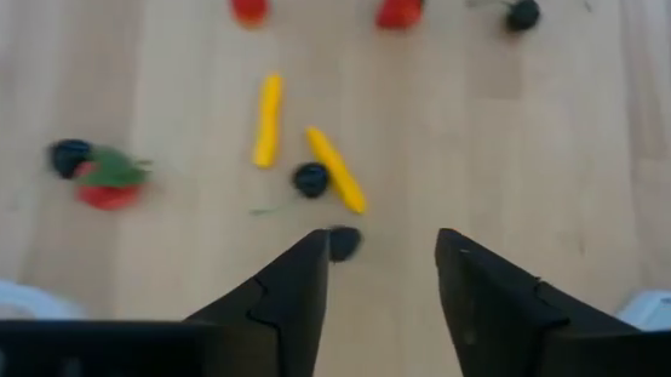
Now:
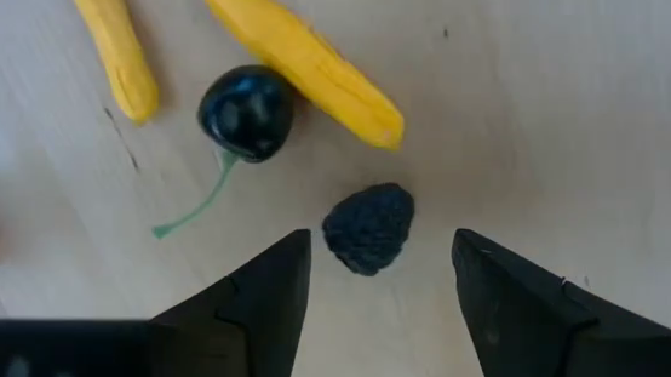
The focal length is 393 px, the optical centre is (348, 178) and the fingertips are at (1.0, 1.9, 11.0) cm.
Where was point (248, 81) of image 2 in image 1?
[317, 168]
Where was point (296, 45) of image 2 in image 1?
[335, 162]
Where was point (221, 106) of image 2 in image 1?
[302, 172]
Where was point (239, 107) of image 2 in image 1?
[310, 175]
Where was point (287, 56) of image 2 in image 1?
[331, 165]
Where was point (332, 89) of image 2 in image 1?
[344, 182]
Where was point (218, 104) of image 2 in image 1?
[300, 172]
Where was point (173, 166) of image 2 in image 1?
[261, 192]
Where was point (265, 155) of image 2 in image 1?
[313, 197]
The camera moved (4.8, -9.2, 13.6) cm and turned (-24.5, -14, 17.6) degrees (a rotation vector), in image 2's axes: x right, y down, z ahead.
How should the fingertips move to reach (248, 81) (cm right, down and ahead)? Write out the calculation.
Same point in image 1: (317, 168)
Lens distortion: small
With the camera's turn undone = (317, 168) rotated by (24.5, 14, -17.6) degrees = (385, -17)
Parallax in x = 385 - 248 = 137 px
Pixels from centre = 385 - 348 = 37 px
Depth = (focal length · move right - pixels from centre · move ahead) / parallax = (393 · 4.8 - 37 · 13.6) / 137 = (1886.4 - 503.2) / 137 = 1383.2 / 137 = 10.1 cm
Right of the camera = (x - centre x) · depth / focal length = (248 - 348) · 10.1 / 393 = -2.6 cm
Down from the camera = (y - centre y) · depth / focal length = (81 - 178) · 10.1 / 393 = -2.5 cm
Offset = (right, down, depth) - fingertips = (-2.6, -2.5, 10.1) - (1.0, 1.9, 11.0) = (-3.6, -4.4, -0.9) cm
Would the fingertips close on that exact spot? no
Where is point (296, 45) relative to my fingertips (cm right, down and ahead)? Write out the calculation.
Same point in image 1: (335, 162)
Lens distortion: small
With the camera's turn undone = (335, 162) rotated by (24.5, 14, -17.6) degrees = (403, -32)
Parallax in x = 403 - 296 = 107 px
Pixels from centre = 403 - 348 = 55 px
Depth = (focal length · move right - pixels from centre · move ahead) / parallax = (393 · 4.8 - 55 · 13.6) / 107 = (1886.4 - 748) / 107 = 1138.4 / 107 = 10.6 cm
Right of the camera = (x - centre x) · depth / focal length = (296 - 348) · 10.6 / 393 = -1.4 cm
Down from the camera = (y - centre y) · depth / focal length = (45 - 178) · 10.6 / 393 = -3.6 cm
Offset = (right, down, depth) - fingertips = (-1.4, -3.6, 10.6) - (1.0, 1.9, 11.0) = (-2.4, -5.5, -0.4) cm
Would the fingertips close on that exact spot? no
